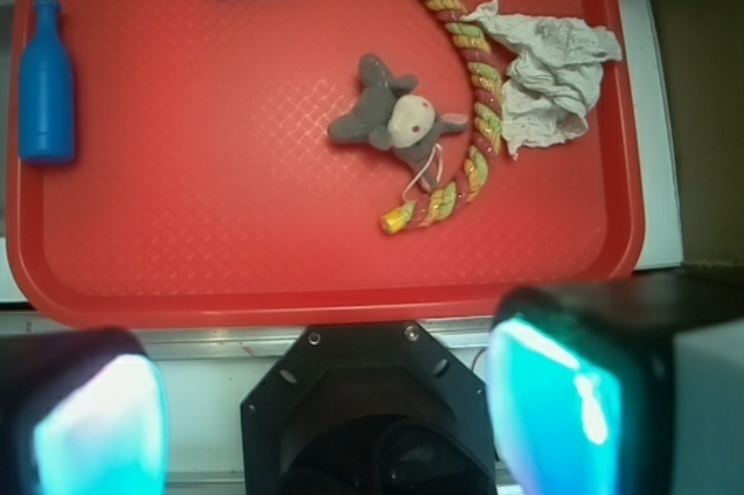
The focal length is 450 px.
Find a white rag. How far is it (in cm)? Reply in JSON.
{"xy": [546, 74], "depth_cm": 28.8}
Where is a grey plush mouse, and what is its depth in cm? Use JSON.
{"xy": [394, 115], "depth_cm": 26.2}
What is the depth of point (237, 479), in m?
0.283
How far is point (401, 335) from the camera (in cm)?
27.0
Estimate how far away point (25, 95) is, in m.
0.270
